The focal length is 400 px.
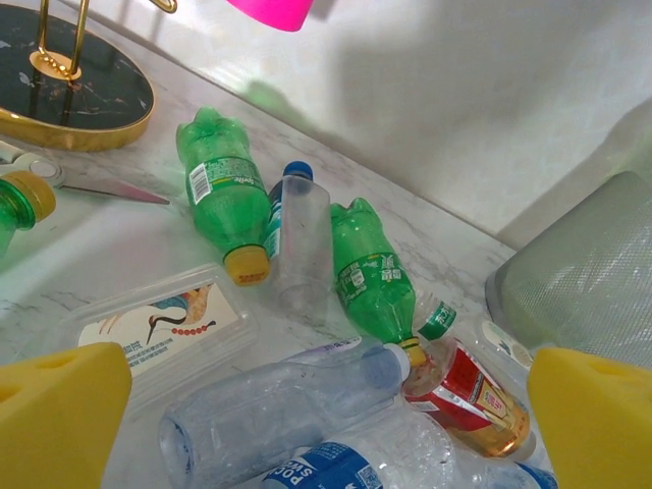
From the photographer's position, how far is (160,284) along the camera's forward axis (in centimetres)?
27.2

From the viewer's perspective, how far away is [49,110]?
0.955ft

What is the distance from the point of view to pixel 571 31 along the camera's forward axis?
17.73 inches

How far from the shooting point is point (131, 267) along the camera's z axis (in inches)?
10.77

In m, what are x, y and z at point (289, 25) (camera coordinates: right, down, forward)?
(-0.027, -0.167, 0.306)

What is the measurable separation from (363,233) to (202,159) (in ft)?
0.497

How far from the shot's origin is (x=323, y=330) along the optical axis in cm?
33.7

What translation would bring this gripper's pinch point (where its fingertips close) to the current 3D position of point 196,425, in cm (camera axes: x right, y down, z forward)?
(-6.3, 5.8, 9.6)

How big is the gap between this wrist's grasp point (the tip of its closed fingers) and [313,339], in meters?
0.235

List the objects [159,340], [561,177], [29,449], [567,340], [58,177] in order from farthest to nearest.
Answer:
[561,177] > [567,340] > [58,177] > [159,340] > [29,449]

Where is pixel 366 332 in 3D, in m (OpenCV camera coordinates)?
(0.037, 0.080, 0.355)

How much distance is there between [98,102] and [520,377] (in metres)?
0.433

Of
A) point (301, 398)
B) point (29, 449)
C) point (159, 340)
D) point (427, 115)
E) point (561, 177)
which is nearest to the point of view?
point (29, 449)

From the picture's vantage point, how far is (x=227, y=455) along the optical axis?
193 mm

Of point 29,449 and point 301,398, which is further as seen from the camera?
point 301,398

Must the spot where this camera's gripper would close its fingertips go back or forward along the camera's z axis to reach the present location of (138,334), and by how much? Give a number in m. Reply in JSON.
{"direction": "forward", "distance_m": 0.092}

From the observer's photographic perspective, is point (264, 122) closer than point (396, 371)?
No

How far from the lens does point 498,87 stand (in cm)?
49.9

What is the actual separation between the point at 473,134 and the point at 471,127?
0.042ft

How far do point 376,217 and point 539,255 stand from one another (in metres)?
0.247

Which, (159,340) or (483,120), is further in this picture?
(483,120)

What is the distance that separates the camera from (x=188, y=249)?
31.0 centimetres

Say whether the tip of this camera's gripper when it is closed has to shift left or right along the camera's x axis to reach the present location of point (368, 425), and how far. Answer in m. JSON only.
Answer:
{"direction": "right", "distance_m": 0.026}

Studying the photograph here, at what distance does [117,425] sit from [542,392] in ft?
0.324

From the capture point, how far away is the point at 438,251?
0.539 metres

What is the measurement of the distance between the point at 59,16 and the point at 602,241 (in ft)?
1.984

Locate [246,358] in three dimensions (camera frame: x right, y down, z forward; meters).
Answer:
(-0.055, 0.081, 0.281)
